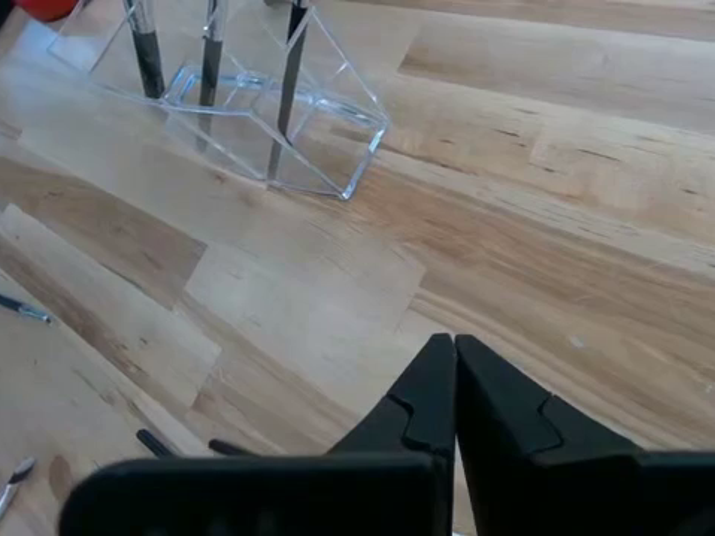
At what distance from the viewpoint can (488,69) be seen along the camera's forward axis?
24.4 cm

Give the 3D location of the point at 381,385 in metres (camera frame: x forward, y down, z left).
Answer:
(0.216, 0.052, -0.011)

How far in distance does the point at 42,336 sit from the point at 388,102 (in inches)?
10.76

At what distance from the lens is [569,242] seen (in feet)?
0.64

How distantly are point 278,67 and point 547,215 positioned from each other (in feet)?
0.68

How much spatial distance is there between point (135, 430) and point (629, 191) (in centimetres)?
27.6

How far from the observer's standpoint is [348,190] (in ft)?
0.86

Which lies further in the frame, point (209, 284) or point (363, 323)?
point (209, 284)

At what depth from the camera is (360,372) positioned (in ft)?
0.73

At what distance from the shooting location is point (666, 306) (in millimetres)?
170

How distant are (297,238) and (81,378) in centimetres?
16.3

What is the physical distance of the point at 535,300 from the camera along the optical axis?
19.5cm

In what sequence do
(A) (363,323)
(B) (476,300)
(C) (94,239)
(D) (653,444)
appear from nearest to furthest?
(D) (653,444)
(B) (476,300)
(A) (363,323)
(C) (94,239)

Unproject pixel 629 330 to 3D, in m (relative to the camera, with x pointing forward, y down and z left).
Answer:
(0.174, 0.024, -0.103)

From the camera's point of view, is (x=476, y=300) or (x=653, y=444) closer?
(x=653, y=444)

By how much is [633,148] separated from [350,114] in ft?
0.50

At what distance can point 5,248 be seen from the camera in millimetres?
401

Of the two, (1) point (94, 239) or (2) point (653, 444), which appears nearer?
(2) point (653, 444)

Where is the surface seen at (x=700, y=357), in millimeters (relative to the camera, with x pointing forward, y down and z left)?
(160, 32, -123)

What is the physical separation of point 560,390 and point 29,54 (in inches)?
22.44

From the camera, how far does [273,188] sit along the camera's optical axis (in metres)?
0.29

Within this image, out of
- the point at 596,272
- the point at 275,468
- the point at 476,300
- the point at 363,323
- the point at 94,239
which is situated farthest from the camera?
the point at 94,239

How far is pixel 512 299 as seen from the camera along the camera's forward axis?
20.0 centimetres
